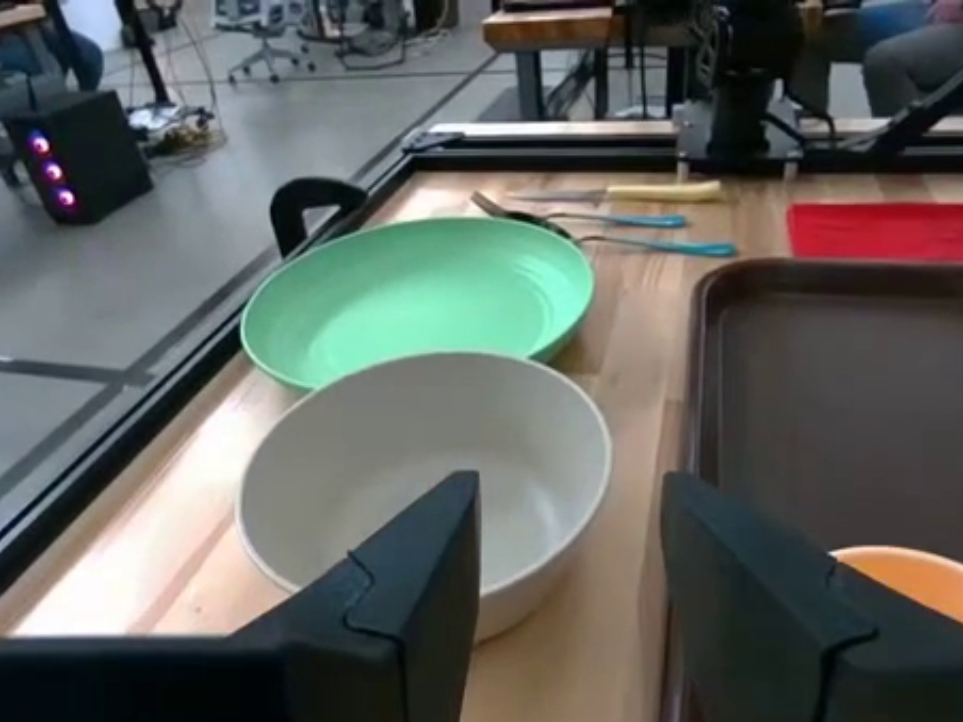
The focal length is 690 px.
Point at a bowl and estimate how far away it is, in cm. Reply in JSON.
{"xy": [431, 416], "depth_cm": 39.1}
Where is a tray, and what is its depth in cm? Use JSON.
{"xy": [942, 407], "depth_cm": 40.8}
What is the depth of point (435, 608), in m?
0.069
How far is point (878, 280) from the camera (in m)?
0.511
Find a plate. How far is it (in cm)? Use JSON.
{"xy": [431, 286], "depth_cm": 57.1}
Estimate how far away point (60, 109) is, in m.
3.012
